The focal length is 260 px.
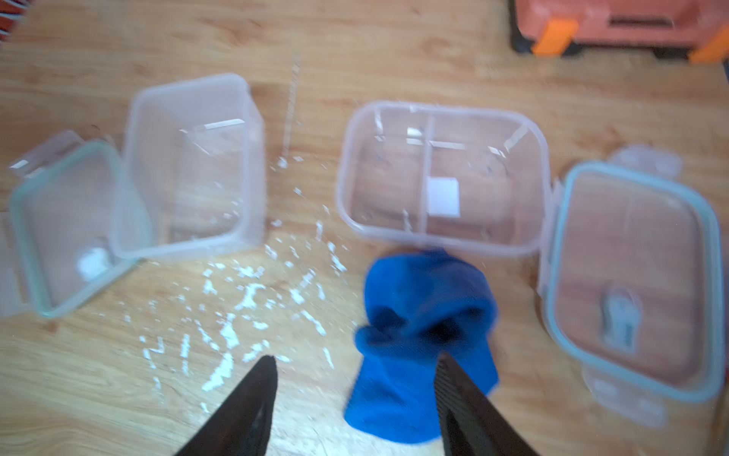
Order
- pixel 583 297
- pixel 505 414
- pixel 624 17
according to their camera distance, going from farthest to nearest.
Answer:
pixel 624 17
pixel 583 297
pixel 505 414

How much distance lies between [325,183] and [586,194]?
30.2 centimetres

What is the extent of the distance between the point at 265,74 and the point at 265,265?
0.267 metres

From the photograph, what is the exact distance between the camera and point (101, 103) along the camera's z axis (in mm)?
384

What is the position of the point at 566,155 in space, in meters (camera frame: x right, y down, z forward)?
(0.254, -0.075, 0.308)

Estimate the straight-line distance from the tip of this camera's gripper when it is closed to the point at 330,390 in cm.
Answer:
18.7

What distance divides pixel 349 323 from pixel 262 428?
0.189 m

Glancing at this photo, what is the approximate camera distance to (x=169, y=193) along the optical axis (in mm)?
329

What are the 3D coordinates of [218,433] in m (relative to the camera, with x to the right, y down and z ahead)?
(-0.033, 0.048, 0.062)

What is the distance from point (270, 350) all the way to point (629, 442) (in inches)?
13.10

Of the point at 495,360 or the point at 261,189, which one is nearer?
the point at 495,360

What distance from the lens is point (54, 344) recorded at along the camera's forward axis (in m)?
0.281

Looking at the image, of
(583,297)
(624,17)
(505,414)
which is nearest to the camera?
(505,414)

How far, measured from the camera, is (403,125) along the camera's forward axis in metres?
0.331

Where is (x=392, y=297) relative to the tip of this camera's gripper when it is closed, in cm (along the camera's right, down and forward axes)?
(3.5, 1.9, 15.8)

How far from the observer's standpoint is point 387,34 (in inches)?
15.20

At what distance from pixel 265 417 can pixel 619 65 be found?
0.525m

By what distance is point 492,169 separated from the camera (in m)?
0.309

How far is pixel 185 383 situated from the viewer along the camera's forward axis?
0.260 metres

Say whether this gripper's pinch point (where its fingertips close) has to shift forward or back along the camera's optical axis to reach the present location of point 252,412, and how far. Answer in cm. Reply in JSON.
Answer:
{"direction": "back", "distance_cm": 2.0}

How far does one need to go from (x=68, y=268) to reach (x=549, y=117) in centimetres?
61.9

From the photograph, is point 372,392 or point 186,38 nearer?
point 372,392

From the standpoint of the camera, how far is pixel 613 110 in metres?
0.320

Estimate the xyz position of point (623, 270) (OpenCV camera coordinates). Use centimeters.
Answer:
(27.6, 4.7, 26.4)

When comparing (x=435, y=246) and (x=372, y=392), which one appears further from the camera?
(x=435, y=246)

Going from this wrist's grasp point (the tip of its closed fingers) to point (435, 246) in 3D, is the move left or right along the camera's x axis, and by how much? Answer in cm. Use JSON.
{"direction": "right", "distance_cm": 8.5}

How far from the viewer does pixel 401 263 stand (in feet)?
0.848
